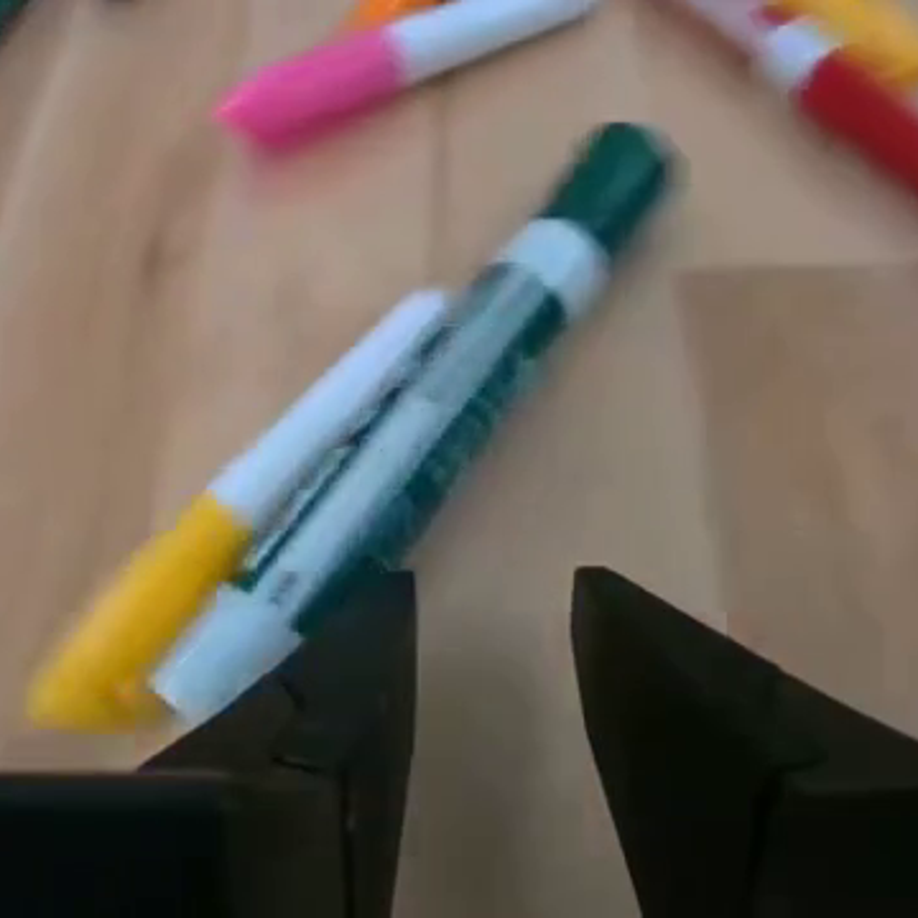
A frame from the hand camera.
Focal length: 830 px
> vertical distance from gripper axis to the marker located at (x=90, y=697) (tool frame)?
1.0 cm down
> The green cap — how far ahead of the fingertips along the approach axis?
about 5.0 cm
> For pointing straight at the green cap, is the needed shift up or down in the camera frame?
up
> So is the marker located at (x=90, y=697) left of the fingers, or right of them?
left
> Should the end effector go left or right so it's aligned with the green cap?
right
